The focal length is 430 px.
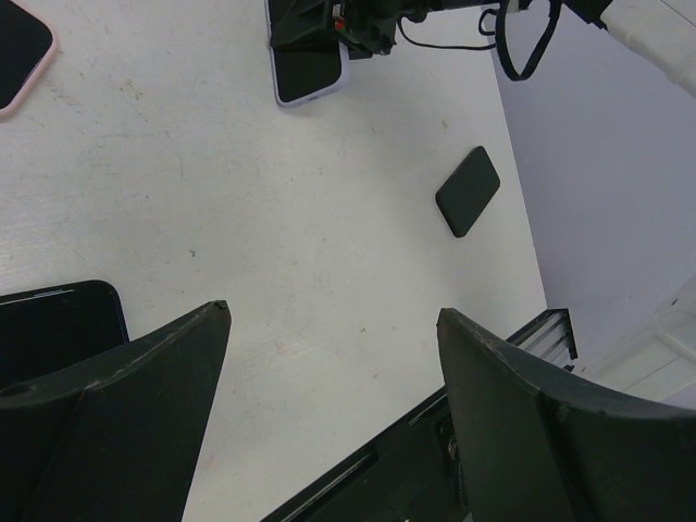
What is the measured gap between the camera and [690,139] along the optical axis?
1.928ft

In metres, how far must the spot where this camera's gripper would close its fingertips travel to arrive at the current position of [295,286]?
0.24

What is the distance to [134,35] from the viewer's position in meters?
0.32

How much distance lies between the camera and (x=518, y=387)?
8.0 centimetres

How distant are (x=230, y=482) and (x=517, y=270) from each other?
0.52 meters

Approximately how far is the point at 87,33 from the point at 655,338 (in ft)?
1.63

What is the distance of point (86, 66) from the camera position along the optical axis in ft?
0.96

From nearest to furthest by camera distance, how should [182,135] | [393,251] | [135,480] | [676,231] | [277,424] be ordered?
[135,480] → [182,135] → [277,424] → [393,251] → [676,231]

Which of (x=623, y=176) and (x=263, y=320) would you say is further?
(x=623, y=176)

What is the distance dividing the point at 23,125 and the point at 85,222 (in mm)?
68

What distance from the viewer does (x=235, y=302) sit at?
0.35 meters

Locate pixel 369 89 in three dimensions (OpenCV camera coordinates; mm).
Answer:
(27, -200, 483)

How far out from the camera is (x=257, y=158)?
0.38 meters

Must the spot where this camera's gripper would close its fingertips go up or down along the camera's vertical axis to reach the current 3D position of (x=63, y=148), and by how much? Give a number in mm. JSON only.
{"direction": "up", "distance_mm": 94}

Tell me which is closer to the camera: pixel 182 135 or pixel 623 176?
pixel 182 135

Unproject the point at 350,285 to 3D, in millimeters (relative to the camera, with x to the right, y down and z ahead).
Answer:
(5, 20, 433)

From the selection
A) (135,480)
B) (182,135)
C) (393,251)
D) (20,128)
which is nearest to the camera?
(135,480)

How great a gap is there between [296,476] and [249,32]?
398 mm

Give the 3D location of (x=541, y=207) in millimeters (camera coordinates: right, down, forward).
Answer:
(341, -103, 744)

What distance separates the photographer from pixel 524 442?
0.08 metres

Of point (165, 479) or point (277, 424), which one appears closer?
point (165, 479)

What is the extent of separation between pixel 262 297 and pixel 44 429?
30.6cm

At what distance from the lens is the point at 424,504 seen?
468mm

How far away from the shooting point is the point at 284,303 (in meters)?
0.38

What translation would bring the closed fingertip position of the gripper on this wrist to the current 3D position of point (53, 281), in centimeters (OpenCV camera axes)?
(-17.9, -0.8, 11.8)

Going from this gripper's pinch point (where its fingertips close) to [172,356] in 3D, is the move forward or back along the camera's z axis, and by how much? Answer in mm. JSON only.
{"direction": "back", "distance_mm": 45}

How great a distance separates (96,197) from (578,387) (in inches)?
12.05
